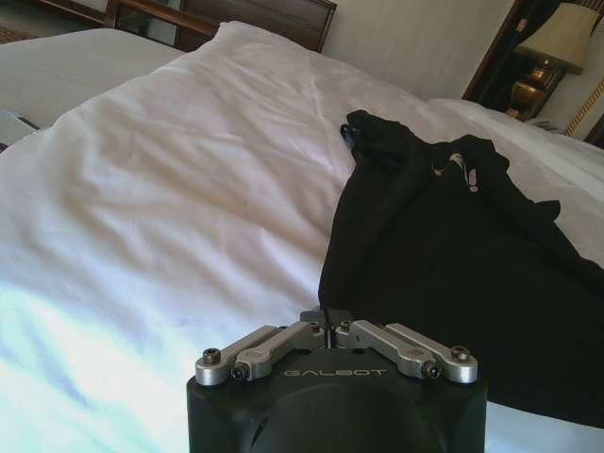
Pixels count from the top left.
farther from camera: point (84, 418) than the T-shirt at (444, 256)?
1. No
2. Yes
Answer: 1.
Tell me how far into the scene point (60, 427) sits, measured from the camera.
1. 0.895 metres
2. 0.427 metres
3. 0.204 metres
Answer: 3.
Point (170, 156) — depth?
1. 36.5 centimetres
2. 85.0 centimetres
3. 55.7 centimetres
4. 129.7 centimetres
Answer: 1.
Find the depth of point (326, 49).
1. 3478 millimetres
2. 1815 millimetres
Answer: 1.
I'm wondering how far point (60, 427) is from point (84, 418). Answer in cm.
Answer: 1.3 centimetres
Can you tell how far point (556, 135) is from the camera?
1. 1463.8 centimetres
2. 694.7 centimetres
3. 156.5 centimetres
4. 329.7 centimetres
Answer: 3.
